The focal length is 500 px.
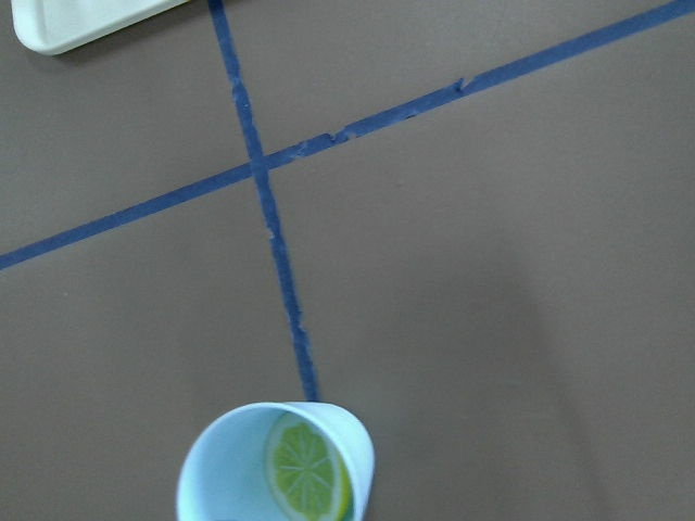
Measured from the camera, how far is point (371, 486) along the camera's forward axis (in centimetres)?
27.2

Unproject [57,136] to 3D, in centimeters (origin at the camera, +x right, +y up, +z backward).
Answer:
(-20.7, 8.7, -35.5)

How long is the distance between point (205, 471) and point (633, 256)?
23.2cm

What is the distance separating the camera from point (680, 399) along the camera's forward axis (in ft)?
0.805

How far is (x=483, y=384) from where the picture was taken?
0.875 ft

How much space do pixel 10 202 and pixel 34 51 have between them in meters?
0.115

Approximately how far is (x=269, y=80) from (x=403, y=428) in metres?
0.226

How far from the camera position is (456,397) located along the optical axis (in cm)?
26.9

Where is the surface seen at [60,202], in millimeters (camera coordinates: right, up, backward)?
(-199, 39, -346)

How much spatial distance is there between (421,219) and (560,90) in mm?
104

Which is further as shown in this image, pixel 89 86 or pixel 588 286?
pixel 89 86

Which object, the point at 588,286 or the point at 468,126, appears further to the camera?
the point at 468,126

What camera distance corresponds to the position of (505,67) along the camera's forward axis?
0.287m

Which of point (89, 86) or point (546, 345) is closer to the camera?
point (546, 345)

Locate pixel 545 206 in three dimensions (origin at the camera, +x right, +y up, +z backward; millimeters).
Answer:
(106, 28, -272)

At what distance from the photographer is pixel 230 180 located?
1.041ft

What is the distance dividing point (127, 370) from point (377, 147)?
0.209 meters

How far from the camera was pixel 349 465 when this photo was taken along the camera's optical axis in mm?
197

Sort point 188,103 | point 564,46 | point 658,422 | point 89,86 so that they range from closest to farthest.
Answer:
point 658,422 → point 564,46 → point 188,103 → point 89,86

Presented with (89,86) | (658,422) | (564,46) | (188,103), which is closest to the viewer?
(658,422)

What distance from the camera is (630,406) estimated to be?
0.820ft

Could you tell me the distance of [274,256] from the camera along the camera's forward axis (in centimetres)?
30.4

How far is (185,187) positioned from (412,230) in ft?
0.492
